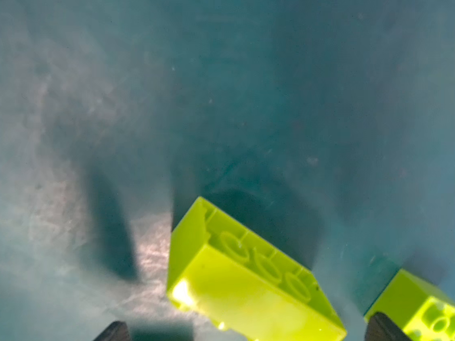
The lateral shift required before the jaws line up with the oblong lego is 0.4 cm right.
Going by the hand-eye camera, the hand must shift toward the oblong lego up.
